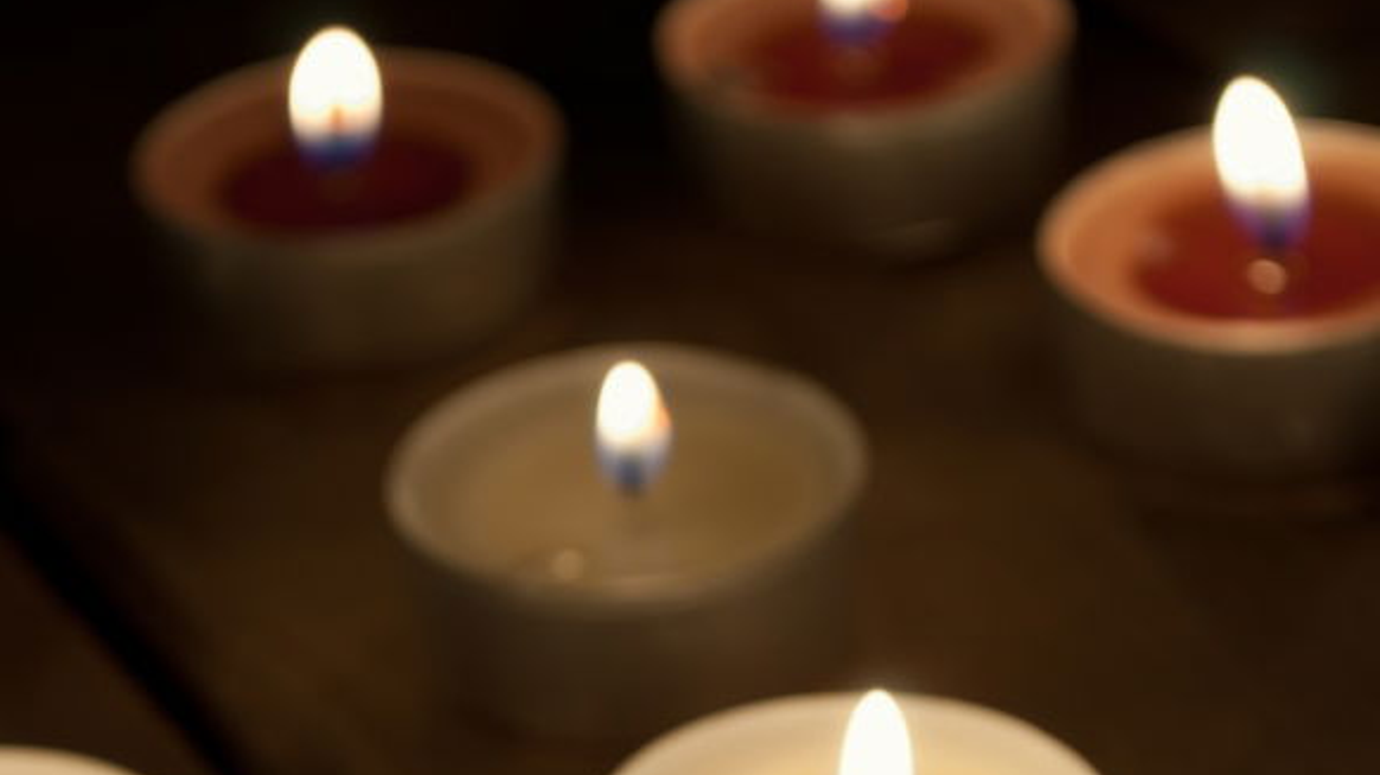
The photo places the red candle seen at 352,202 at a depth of 38.9 centimetres.
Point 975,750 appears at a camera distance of 30.9 centimetres.
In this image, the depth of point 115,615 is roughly 35.8 centimetres.
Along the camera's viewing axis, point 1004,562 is 34.4 centimetres out.
